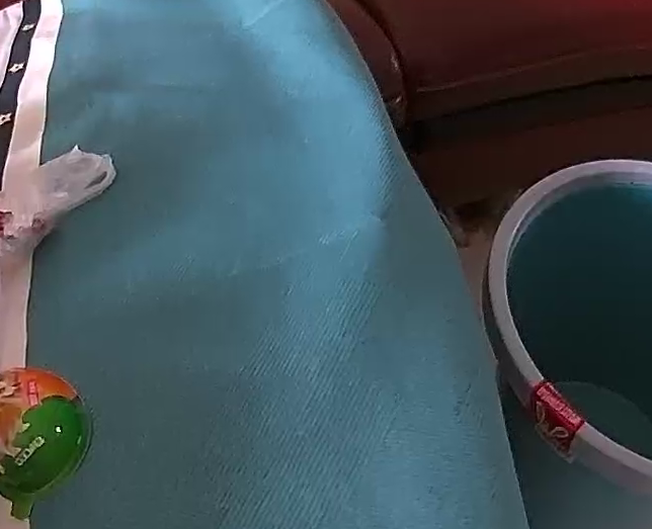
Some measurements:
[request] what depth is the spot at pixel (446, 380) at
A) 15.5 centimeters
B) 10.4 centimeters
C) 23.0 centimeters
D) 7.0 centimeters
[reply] C) 23.0 centimeters
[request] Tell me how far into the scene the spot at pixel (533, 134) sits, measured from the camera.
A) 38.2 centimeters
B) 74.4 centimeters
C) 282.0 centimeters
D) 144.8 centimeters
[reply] B) 74.4 centimeters
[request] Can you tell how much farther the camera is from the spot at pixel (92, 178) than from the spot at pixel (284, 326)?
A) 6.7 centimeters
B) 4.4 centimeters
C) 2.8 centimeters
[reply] A) 6.7 centimeters
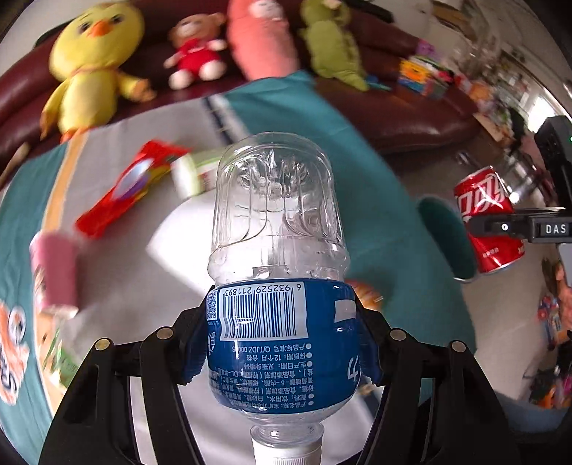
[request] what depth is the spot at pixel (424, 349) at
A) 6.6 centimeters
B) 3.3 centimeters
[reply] A) 6.6 centimeters
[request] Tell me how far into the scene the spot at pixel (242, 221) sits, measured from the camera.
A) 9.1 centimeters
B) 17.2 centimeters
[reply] A) 9.1 centimeters
